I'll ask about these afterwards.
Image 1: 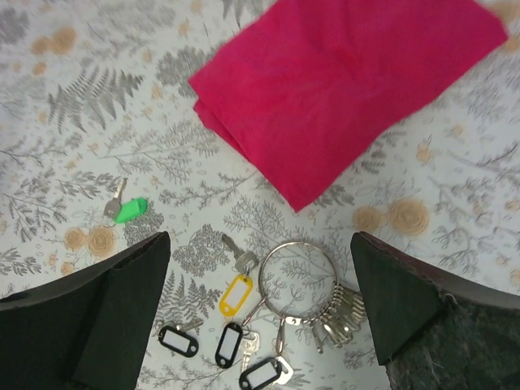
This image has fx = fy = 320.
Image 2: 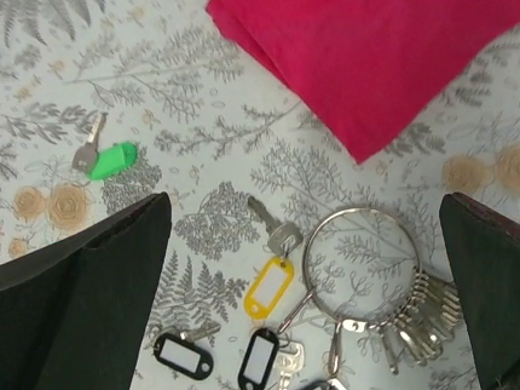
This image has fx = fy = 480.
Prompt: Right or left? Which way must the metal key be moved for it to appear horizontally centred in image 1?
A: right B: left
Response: A

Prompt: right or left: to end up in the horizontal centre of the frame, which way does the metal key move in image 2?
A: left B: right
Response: B

